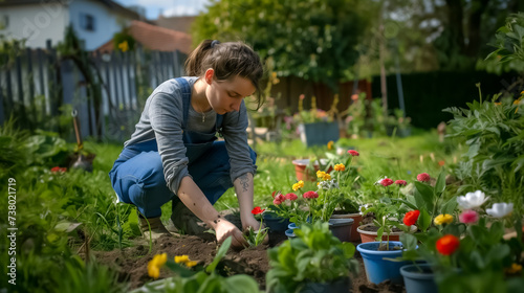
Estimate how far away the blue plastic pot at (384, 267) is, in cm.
146.1
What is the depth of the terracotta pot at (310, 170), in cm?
319.9
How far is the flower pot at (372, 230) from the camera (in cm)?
178.2
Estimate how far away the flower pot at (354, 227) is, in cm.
209.6
